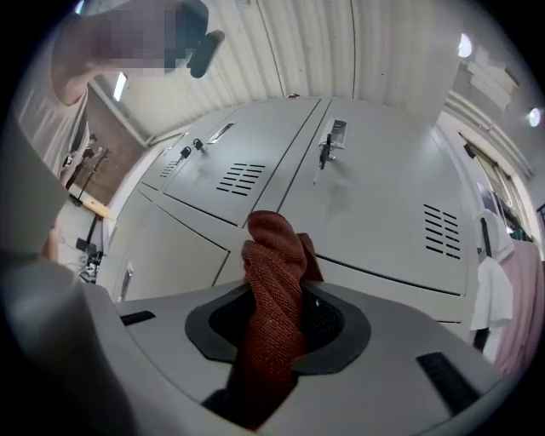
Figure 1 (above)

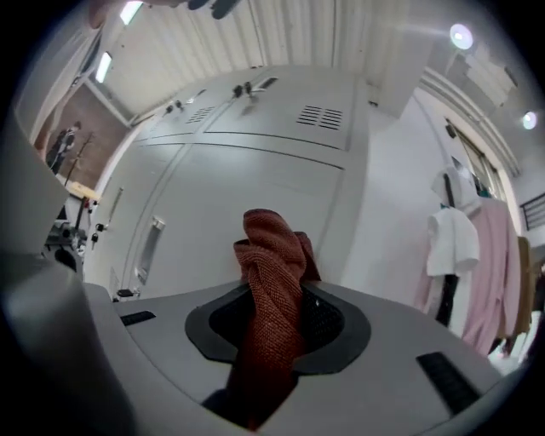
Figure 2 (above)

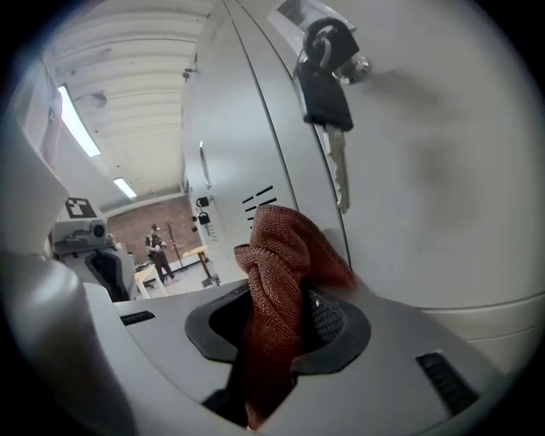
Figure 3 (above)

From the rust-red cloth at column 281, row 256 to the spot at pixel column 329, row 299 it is 0.040 m.
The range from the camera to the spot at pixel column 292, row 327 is 0.068 m.
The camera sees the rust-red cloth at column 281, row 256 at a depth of 0.084 m.
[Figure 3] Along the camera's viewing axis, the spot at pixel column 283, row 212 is 0.097 m out.
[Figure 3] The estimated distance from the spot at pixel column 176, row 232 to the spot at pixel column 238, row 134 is 3.908 m.
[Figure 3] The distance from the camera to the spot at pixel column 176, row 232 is 2.967 m.
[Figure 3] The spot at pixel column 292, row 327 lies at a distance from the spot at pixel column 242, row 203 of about 0.138 m.
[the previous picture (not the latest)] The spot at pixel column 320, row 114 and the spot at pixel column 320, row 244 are 0.207 m apart.
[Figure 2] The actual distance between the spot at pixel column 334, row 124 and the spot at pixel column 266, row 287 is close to 0.224 m.
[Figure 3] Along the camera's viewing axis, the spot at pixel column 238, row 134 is 0.128 m out.
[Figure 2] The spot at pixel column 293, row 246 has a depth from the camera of 0.090 m.
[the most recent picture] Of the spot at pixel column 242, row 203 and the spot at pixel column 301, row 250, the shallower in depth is the spot at pixel column 301, row 250.
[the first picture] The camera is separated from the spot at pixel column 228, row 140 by 0.264 m.
